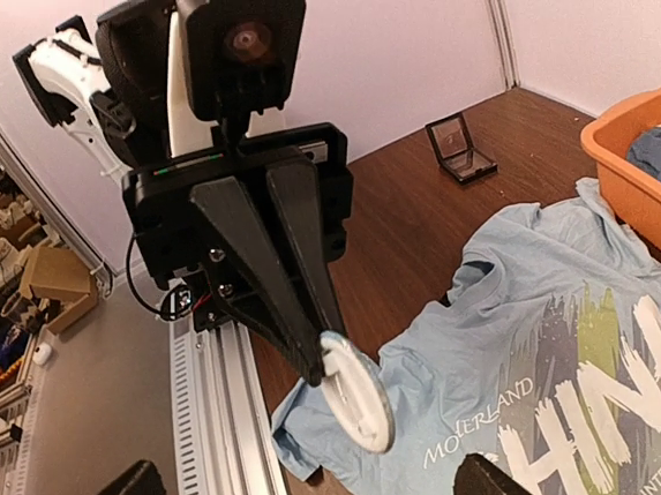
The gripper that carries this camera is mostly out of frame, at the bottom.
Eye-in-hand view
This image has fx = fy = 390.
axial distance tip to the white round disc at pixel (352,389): 3.0 cm
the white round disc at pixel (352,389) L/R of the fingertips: right
